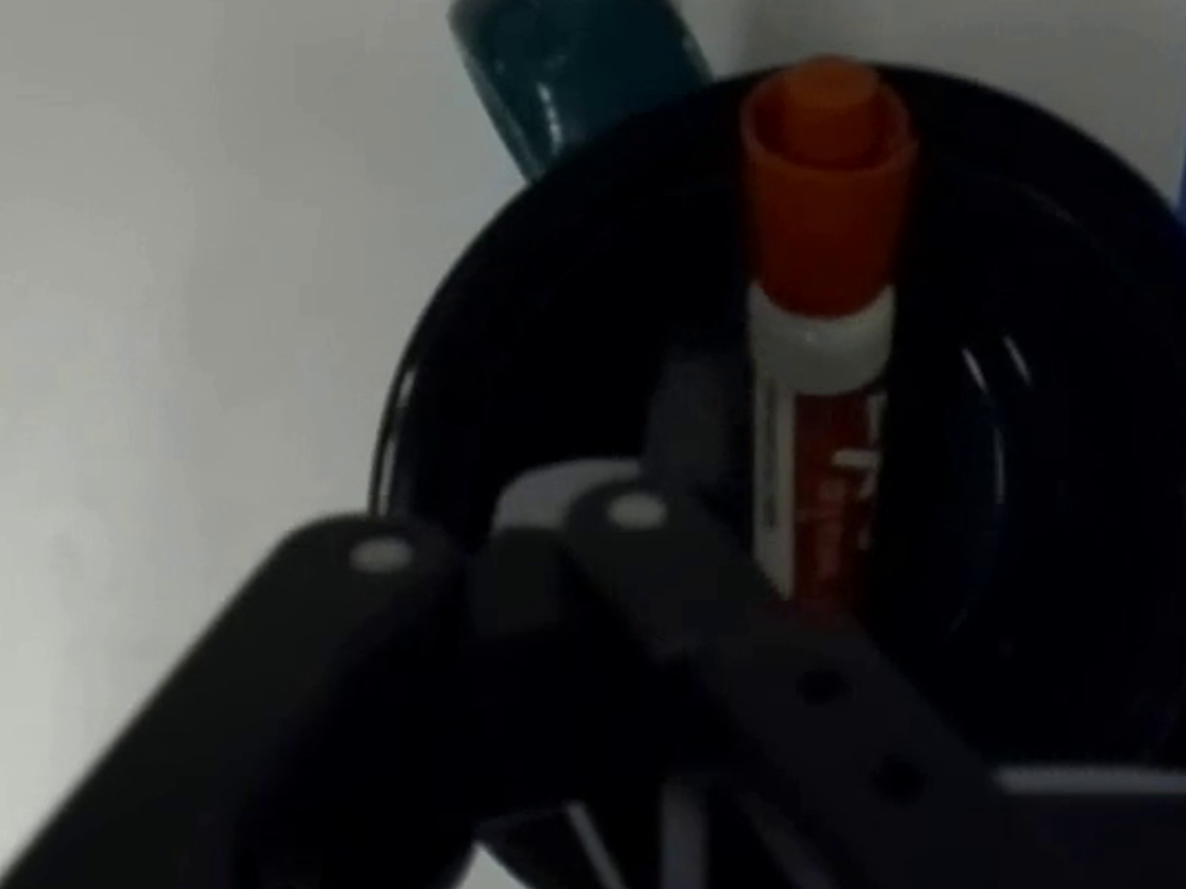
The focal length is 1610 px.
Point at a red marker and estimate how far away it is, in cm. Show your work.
Pixel: (824, 117)
Edge pixels: (749, 334), (892, 334)
Size in the image = 892 - 749 = 143 px
True size ≈ 1.6 cm
Distance from the camera = focal length × true size / size in the image = 1610 × 1.6 / 143 = 18.0 cm
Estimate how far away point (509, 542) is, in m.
0.127
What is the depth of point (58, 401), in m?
0.263
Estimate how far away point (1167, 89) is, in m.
0.279
